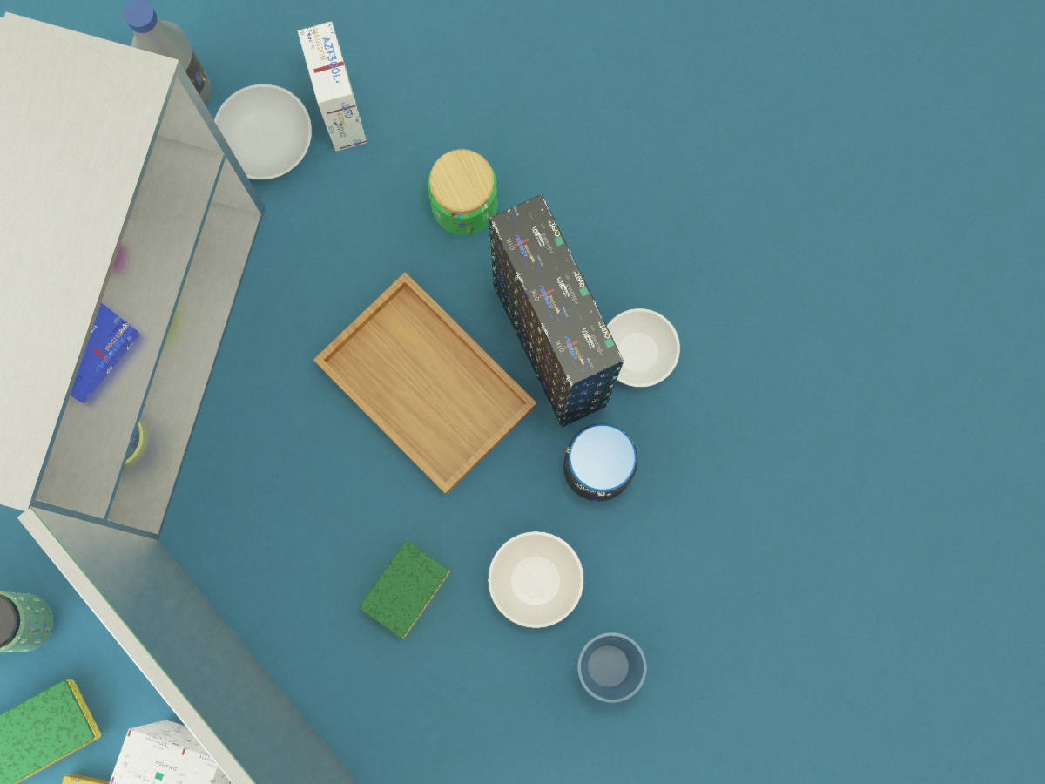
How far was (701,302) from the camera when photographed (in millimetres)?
1791

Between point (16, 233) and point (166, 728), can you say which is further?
point (166, 728)

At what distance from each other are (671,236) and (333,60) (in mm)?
430

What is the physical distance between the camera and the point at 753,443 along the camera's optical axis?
5.795ft

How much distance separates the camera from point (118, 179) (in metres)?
1.326

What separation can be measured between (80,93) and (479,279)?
574mm

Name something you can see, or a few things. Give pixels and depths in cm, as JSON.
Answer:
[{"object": "box", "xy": [332, 85], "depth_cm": 165.4}, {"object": "sponge", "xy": [404, 589], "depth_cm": 171.2}]

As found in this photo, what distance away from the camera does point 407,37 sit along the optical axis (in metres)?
1.837

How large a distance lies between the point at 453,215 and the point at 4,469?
1.998ft

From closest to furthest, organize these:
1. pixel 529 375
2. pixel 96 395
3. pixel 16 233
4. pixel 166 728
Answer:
1. pixel 16 233
2. pixel 96 395
3. pixel 166 728
4. pixel 529 375

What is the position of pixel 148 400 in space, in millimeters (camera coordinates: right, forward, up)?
(-415, 1761, -9)

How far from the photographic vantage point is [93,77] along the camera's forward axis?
4.394 ft

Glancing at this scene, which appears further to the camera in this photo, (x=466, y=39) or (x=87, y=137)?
(x=466, y=39)

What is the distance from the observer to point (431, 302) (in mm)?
1766

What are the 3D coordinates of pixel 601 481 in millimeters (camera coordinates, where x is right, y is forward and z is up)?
(82, 1658, -93)

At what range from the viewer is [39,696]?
5.545 ft

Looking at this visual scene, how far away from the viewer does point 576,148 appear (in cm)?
181.8

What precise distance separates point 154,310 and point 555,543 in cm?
49.6
